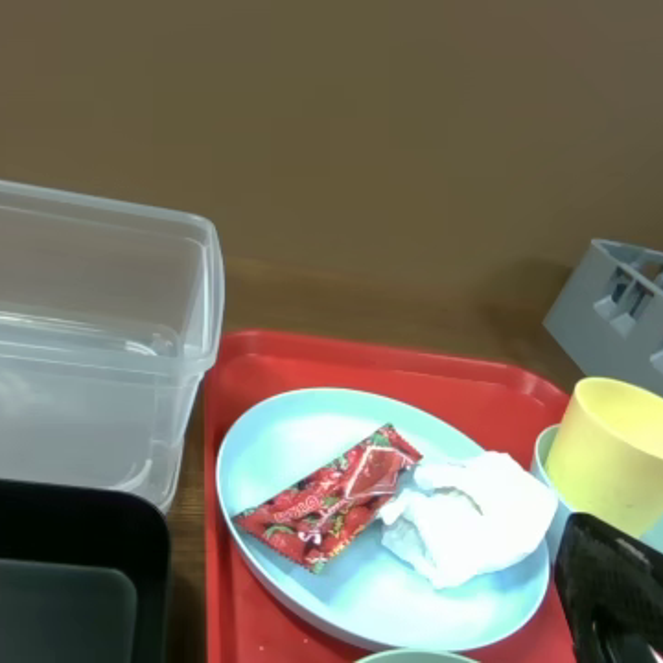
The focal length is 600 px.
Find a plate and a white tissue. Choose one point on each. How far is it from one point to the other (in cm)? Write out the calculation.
Plate: at (367, 599), depth ≈ 29.1 cm
White tissue: at (465, 523), depth ≈ 30.5 cm
Difference across the image ≈ 6.1 cm
Depth difference = 30.5 − 29.1 = 1.4 cm
Distance = √(difference across the image² + depth difference²) = √(6.1² + 1.4²) = 6.3 cm
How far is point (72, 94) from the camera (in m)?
0.531
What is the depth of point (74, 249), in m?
0.400
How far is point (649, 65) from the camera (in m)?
0.568
